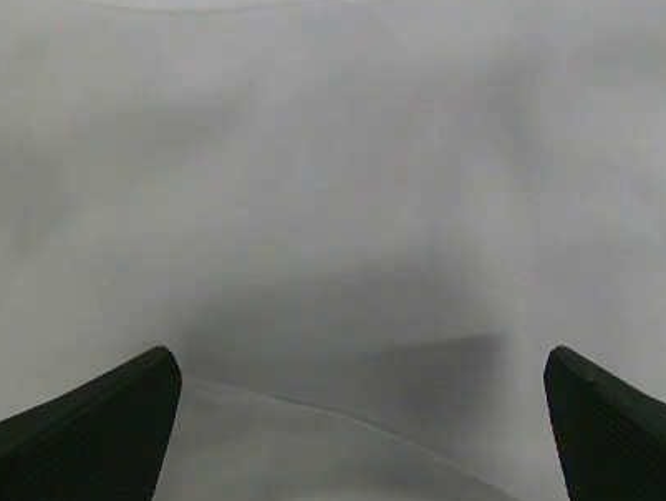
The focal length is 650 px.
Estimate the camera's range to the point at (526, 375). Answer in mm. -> 161 mm
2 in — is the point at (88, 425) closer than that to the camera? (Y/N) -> N
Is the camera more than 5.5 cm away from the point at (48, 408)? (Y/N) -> Y
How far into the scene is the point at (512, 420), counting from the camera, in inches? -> 6.4 in
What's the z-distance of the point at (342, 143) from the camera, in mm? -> 155 mm
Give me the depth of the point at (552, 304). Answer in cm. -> 15.9 cm
